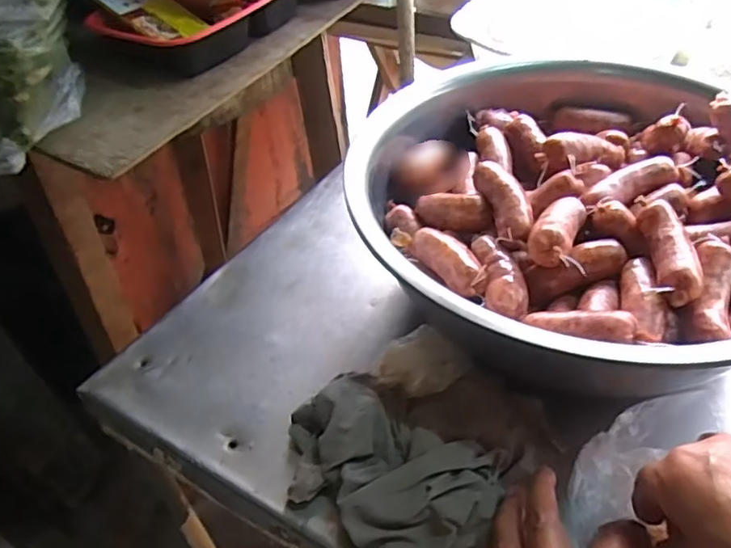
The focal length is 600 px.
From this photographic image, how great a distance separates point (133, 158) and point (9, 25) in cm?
12.1

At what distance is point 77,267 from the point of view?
0.770 metres

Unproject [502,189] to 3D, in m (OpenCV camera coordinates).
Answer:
(0.106, -0.065, 0.461)

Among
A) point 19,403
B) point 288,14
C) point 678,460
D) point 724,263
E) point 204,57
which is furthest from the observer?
point 19,403

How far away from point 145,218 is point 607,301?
38.45 inches

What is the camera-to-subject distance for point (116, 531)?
3.480ft

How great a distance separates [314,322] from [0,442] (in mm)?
725

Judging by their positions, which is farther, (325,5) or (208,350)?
(325,5)

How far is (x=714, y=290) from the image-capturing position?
1.270 feet

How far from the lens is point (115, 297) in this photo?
2.695 ft

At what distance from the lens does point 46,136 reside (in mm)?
505

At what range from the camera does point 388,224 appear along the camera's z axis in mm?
516

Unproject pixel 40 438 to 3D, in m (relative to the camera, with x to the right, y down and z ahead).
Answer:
(-0.543, 0.275, 1.037)

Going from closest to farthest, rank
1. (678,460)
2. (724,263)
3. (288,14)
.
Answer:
(678,460)
(724,263)
(288,14)

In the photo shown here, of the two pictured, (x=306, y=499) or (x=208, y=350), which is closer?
(x=306, y=499)

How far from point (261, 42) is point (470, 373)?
40.7cm

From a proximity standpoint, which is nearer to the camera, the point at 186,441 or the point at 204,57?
the point at 186,441

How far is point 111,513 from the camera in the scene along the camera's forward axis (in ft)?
3.539

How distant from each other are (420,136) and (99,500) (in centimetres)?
91.1

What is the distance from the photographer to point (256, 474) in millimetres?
428

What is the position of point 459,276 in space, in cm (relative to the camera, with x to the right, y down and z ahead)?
(6.6, 0.2, 42.0)

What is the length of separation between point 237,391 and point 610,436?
27.3cm

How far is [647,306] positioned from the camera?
0.383m
